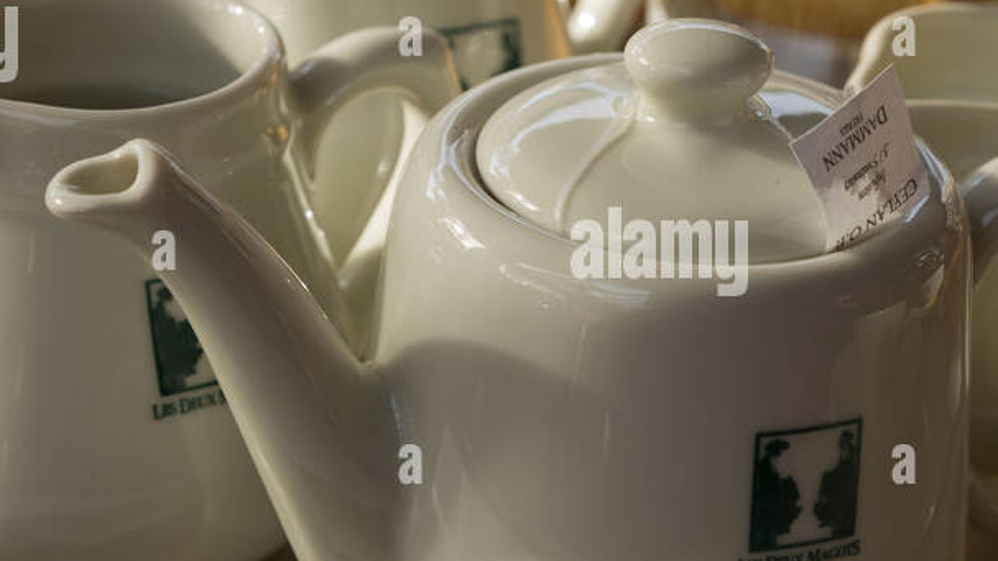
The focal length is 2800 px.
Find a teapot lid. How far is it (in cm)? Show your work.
Location: (665, 142)
Opposite edges: (480, 139), (822, 117)
Size in pixels = √((822 − 480)² + (139 − 117)²) = 343 px
True size ≈ 5.8 cm
Distance from the camera = focal length × true size ÷ size in pixels = 2800 × 5.8 ÷ 343 = 47.3 cm
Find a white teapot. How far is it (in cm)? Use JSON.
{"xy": [645, 431], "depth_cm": 46.4}
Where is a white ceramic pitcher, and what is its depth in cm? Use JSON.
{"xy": [66, 319], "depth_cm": 51.0}
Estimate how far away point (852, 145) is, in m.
0.471
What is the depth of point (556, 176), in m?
0.474
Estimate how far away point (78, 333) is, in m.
0.510
